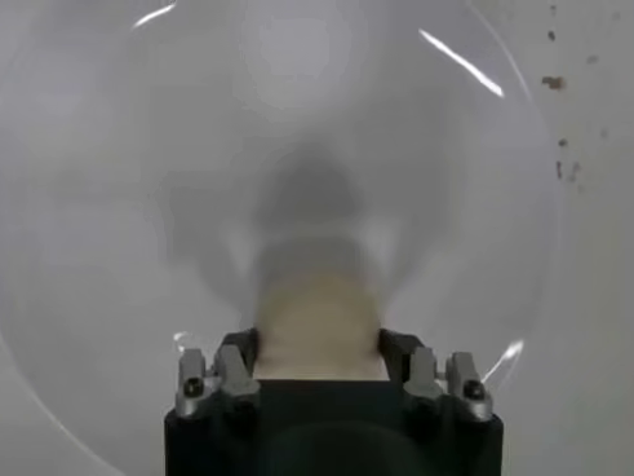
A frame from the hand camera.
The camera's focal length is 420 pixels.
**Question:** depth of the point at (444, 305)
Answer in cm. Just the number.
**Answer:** 26.6

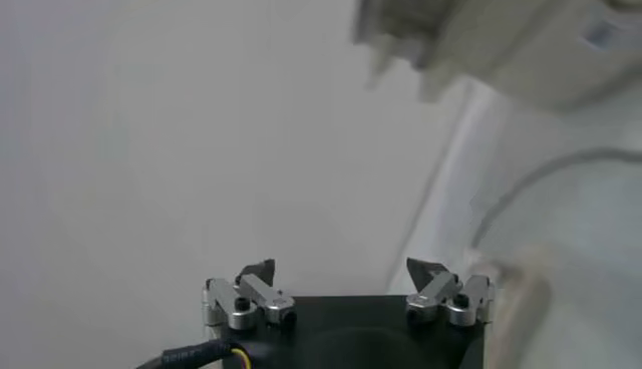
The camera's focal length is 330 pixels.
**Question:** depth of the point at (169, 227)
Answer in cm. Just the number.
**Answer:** 75.8

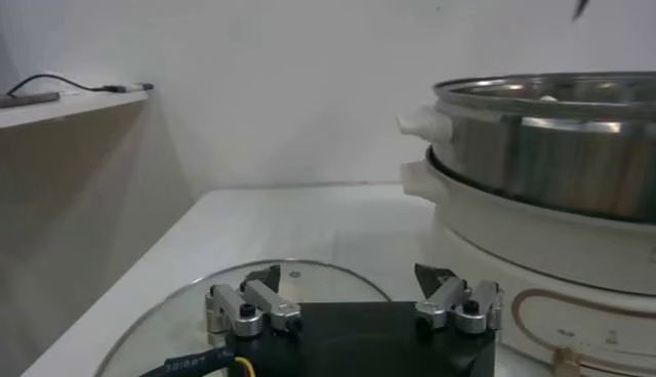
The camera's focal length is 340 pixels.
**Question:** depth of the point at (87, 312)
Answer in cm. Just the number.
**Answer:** 38.2

